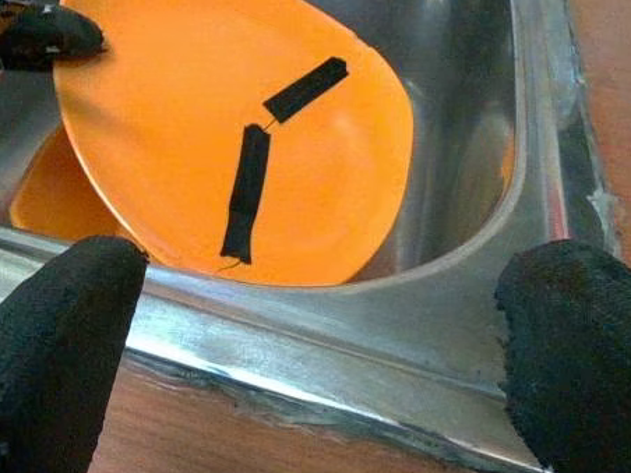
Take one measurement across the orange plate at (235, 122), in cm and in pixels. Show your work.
Real span ≈ 19.8 cm
Opposite edges: (55, 87), (409, 156)
Apparent span = √((409 − 55)² + (156 − 87)²) = 361 px
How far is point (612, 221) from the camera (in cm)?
19.8
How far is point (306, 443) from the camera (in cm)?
13.8
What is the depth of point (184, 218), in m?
0.284
